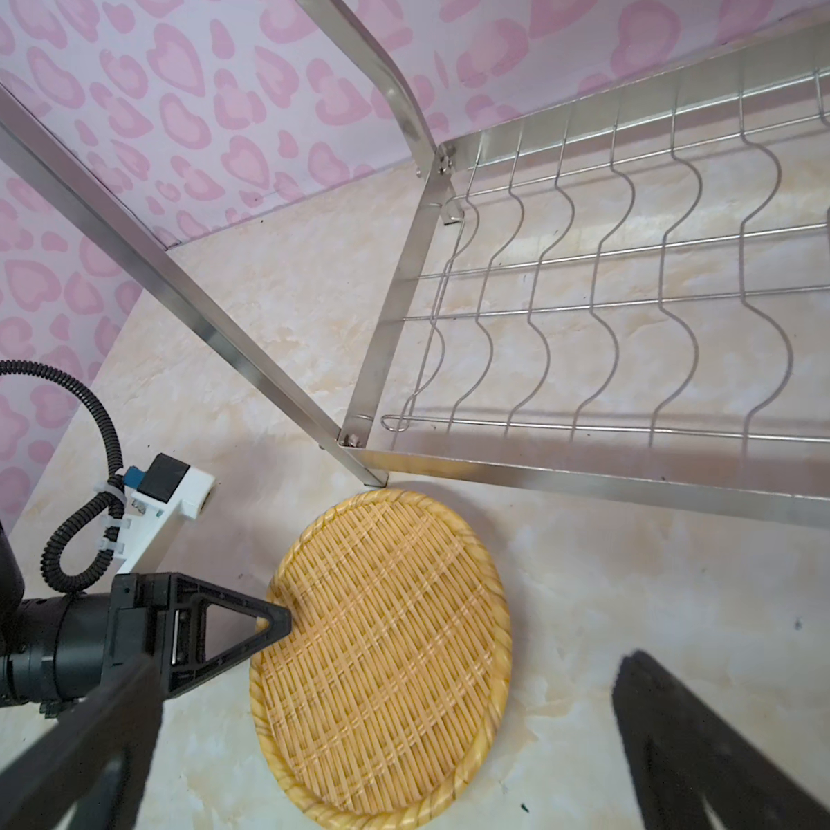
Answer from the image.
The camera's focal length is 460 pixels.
Reaching the dish rack at (726,306) means the fingers travel 217 millimeters to the right, 15 millimeters up and 233 millimeters forward.
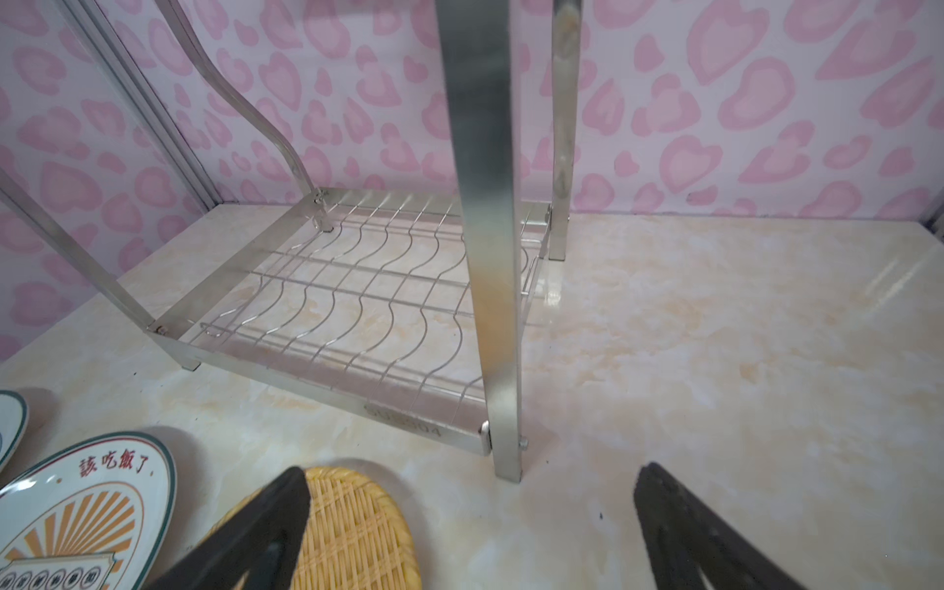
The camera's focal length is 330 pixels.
Reaching the white orange-sunburst plate at (86,509) means the fingers travel 332 millimeters to the left, 193 millimeters down and 113 millimeters forward.
